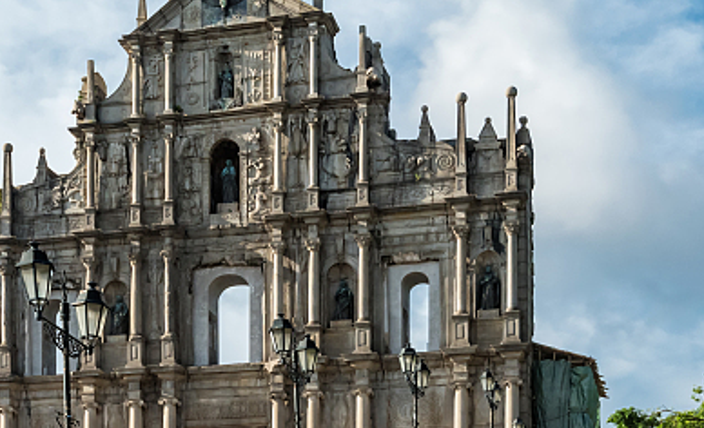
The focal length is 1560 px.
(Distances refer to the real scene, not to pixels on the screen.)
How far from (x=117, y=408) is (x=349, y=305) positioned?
26.4 feet

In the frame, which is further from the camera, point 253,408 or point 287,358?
point 253,408

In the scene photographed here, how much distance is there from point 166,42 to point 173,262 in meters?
7.13

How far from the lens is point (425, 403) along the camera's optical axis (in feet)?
153

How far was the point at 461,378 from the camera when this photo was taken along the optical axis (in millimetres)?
45869

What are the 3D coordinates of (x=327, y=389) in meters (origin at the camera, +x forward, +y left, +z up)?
(47.08, 0.74, -5.26)

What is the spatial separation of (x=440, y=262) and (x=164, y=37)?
11.5m

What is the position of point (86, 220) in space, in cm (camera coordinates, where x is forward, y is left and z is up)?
(4968, 853, -21)

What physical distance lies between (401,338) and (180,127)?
976cm

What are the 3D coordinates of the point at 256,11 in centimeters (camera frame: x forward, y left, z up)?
(4953, 302, 643)

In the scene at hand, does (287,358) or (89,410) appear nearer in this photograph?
(287,358)

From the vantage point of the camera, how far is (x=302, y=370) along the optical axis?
2952cm

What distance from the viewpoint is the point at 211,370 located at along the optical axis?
1885 inches

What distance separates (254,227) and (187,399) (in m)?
5.74

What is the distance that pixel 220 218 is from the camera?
49.0m

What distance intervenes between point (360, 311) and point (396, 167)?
453 cm

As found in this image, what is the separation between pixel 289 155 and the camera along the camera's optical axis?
4821 cm

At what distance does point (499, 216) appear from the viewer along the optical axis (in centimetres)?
4637

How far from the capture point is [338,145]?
48.1m

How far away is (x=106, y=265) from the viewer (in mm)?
49624

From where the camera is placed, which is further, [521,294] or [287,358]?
[521,294]
